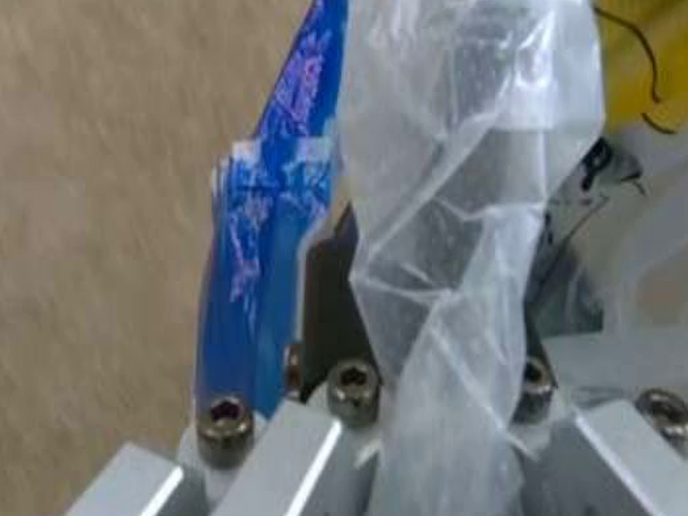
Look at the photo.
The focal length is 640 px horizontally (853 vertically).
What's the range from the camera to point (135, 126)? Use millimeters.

Roughly 431 mm.

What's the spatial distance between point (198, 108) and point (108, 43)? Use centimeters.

7.1 cm

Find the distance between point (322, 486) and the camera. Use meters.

Looks like 0.084 m.

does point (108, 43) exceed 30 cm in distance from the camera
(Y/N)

Y

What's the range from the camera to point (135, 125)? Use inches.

Maybe 17.0 in.

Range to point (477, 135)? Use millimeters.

I'd estimate 98 mm.

